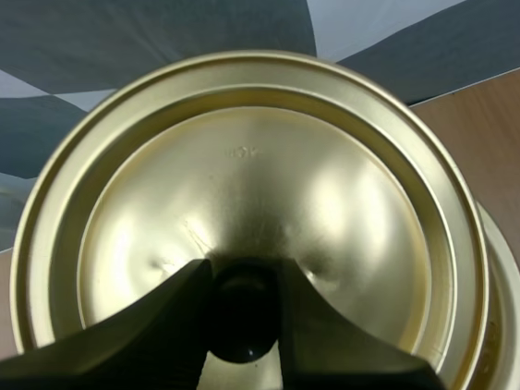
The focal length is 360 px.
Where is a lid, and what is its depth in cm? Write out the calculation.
Pixel: (228, 155)
Endpoints: (35, 188), (482, 237)
Apparent size = sqrt((482 - 35)^2 + (237 - 188)^2) = 450 px
Physical size ≈ 17.3 cm
Depth = focal length * physical size / apparent size = 360 * 17.3 / 450 = 13.8 cm
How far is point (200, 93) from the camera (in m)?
0.14
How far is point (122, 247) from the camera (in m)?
0.14
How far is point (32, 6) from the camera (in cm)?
14.2
